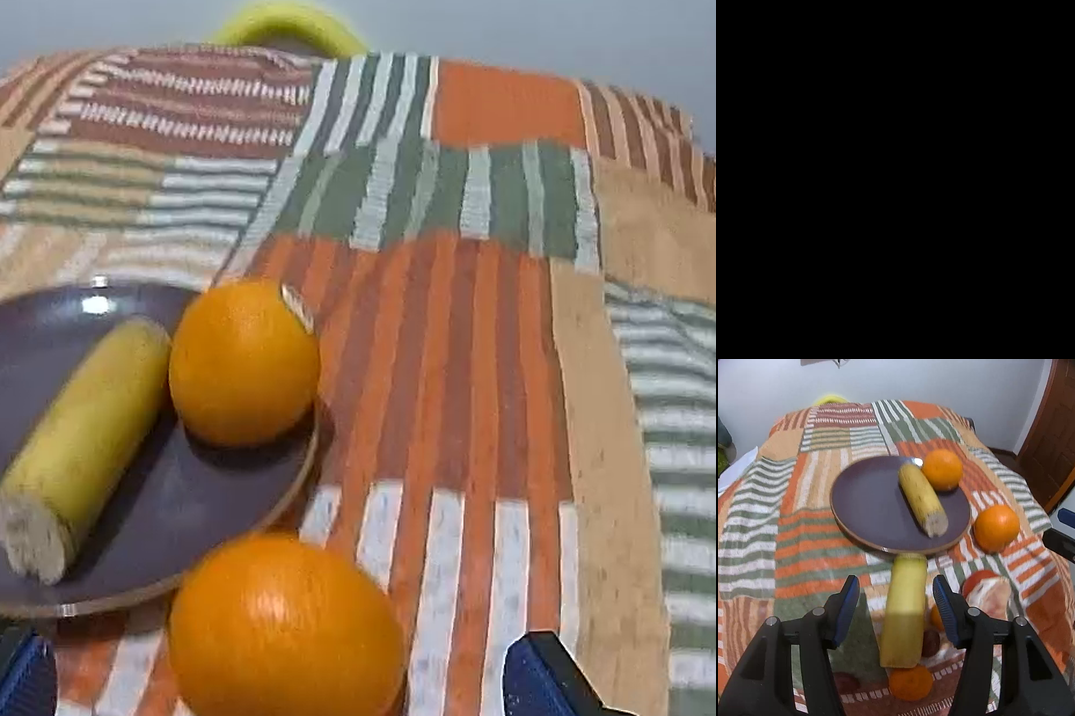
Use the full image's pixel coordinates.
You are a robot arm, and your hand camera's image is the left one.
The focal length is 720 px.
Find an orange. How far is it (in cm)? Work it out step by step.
Pixel: (245, 361)
Edge pixels: (245, 279), (245, 447)
Size in pixels = 447 - 279 = 168 px
Actual size ≈ 6.3 cm
Depth = focal length × actual size / size in pixels = 720 × 6.3 / 168 = 27.0 cm
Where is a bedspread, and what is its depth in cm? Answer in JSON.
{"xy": [528, 415], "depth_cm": 28.7}
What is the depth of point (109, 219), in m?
0.445
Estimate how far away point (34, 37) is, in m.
1.242
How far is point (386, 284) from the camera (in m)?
0.351
